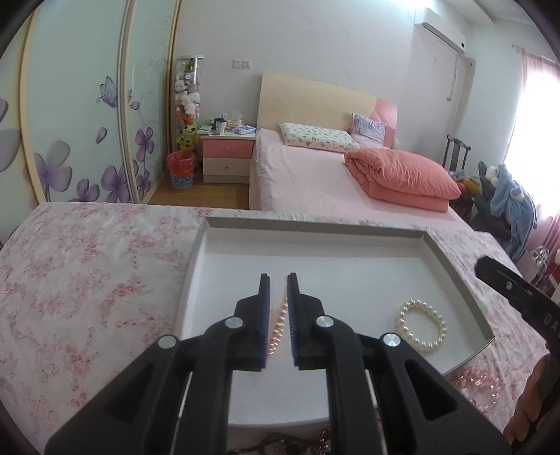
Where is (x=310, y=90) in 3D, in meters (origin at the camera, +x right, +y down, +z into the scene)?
(0.283, -1.270, 1.716)

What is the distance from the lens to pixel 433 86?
171.4 cm

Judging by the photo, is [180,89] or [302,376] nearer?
[302,376]

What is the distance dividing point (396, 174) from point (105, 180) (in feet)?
5.306

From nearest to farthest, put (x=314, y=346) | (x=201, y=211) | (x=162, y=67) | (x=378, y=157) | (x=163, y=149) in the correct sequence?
(x=314, y=346)
(x=201, y=211)
(x=378, y=157)
(x=162, y=67)
(x=163, y=149)

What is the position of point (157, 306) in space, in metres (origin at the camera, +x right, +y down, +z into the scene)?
(-0.115, 0.074, 0.172)

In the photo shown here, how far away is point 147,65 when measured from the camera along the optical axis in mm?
1034

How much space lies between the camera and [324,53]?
153.6cm

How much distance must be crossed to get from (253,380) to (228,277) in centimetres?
10.6

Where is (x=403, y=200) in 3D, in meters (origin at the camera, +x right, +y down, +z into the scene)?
(0.696, -0.153, 1.085)

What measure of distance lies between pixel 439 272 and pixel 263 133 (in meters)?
1.812

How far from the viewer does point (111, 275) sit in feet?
0.599

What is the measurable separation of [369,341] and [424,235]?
297 millimetres

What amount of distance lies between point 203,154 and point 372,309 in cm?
181.7

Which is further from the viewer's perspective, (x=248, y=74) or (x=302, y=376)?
(x=248, y=74)

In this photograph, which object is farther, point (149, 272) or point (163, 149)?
point (163, 149)

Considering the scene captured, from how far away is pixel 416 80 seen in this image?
1685mm

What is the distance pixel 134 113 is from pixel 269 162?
1.023 metres

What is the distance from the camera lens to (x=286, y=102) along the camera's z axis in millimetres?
1760

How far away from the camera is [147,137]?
1363 mm

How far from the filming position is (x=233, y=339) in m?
0.066

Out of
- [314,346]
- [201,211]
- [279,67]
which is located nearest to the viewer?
[314,346]

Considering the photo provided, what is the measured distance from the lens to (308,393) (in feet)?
0.428
